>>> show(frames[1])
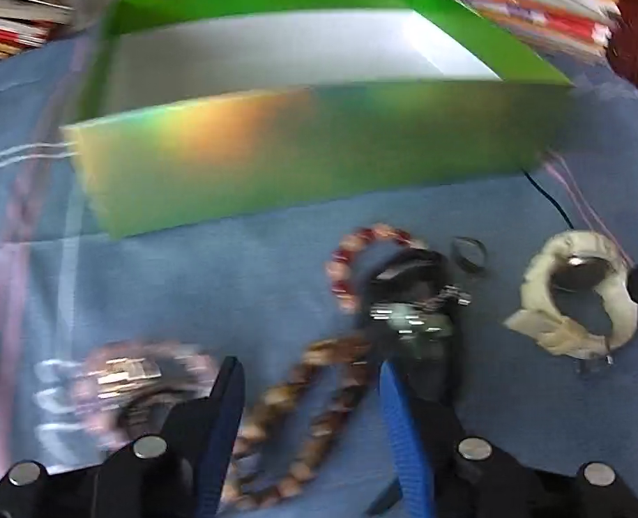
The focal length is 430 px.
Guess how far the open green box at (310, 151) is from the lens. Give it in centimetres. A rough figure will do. 20
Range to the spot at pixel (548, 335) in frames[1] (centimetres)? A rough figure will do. 17
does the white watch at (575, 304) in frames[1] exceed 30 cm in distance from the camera nope
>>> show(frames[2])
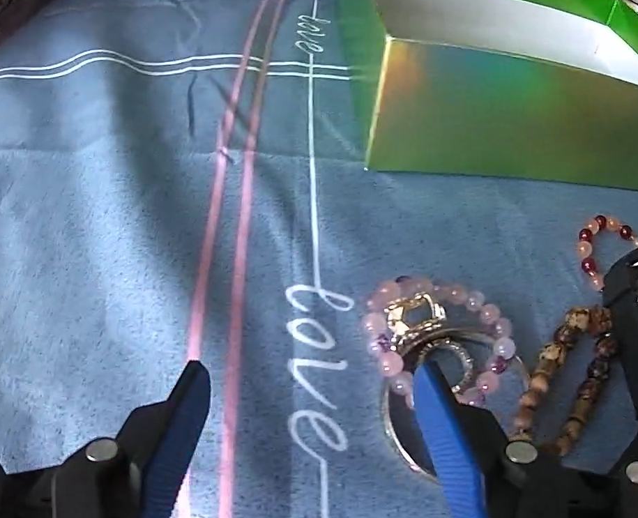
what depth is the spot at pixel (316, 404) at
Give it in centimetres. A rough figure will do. 14
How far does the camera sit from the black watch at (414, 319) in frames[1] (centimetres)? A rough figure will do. 16
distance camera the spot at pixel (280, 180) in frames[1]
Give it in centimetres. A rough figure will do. 21
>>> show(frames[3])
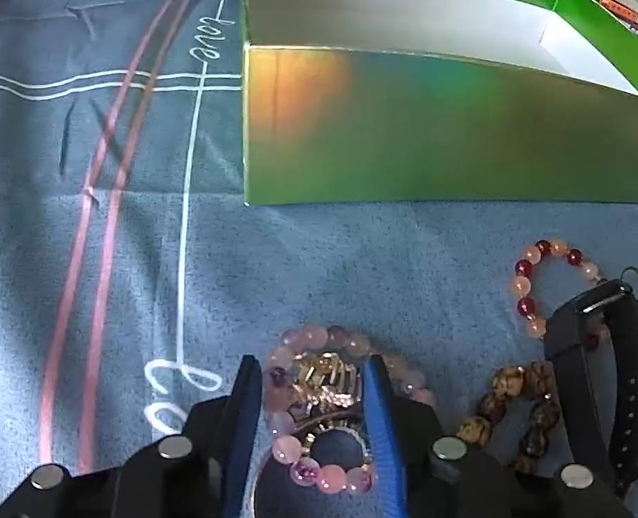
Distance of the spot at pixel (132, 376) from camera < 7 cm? nope
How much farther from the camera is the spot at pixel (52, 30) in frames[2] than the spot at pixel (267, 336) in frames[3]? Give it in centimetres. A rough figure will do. 17
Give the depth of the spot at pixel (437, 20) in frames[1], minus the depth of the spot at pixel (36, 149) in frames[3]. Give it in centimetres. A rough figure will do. 15
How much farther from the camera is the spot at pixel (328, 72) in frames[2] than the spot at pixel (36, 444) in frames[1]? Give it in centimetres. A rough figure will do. 12
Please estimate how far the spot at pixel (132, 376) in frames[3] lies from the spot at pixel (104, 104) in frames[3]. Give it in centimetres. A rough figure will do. 16
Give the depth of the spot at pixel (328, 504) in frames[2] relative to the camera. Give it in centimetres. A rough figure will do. 12
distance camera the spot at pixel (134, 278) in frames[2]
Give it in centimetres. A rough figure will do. 16
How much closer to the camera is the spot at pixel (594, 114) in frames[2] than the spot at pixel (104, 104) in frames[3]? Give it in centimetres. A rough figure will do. 3
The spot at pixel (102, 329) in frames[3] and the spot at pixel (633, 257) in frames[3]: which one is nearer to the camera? spot at pixel (102, 329) in frames[3]
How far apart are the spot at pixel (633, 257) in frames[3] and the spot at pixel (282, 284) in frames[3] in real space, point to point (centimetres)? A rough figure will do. 19
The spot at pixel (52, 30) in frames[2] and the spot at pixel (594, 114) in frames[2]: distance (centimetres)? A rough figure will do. 44
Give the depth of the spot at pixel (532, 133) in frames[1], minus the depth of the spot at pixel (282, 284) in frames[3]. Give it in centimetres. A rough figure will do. 8
